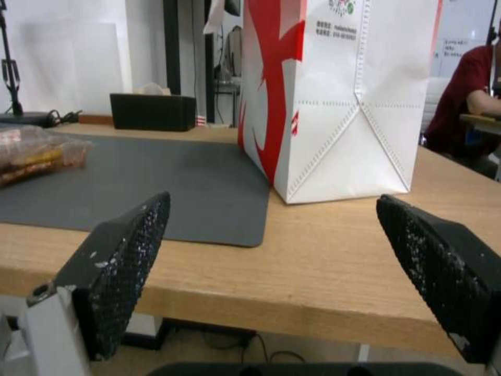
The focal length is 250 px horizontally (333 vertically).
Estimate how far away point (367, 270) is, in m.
0.223
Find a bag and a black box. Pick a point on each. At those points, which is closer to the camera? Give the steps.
Bag: at (336, 69), depth ≈ 30.5 cm
Black box: at (136, 111), depth ≈ 74.6 cm
Depths: 30.5 < 74.6
Closer to the camera: bag
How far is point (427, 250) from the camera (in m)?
0.086
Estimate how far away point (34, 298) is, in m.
0.066
